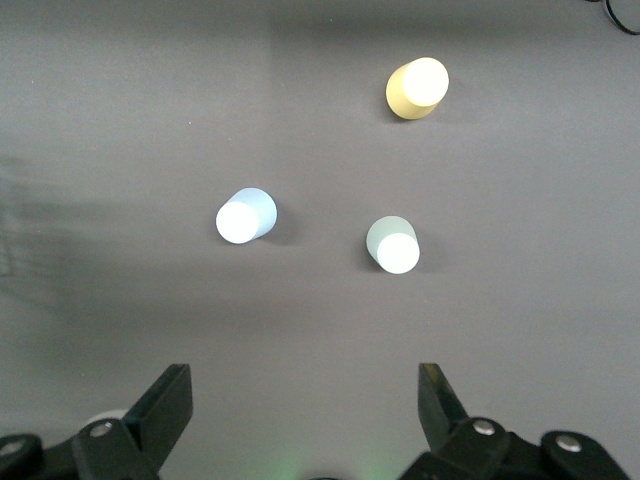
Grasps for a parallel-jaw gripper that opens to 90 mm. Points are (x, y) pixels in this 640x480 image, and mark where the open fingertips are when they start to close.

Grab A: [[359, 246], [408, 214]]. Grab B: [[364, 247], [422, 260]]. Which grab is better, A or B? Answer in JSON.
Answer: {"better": "B", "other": "slips"}

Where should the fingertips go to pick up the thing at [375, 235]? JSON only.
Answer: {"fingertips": [[368, 260], [417, 230]]}

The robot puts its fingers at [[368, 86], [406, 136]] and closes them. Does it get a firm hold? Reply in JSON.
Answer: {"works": false, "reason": "misses"}

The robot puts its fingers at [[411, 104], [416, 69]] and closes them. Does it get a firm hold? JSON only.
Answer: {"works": false, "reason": "too_narrow"}

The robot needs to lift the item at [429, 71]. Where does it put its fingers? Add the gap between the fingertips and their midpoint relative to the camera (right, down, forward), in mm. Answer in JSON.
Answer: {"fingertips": [[396, 62], [434, 114]], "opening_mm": 81, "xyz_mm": [120, -196, 494]}

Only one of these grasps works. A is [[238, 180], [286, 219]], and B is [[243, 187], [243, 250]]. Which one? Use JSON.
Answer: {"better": "B", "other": "slips"}

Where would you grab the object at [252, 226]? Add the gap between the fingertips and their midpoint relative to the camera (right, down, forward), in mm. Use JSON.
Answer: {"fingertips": [[229, 193], [262, 240]], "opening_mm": 79, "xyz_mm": [-106, -33, 536]}

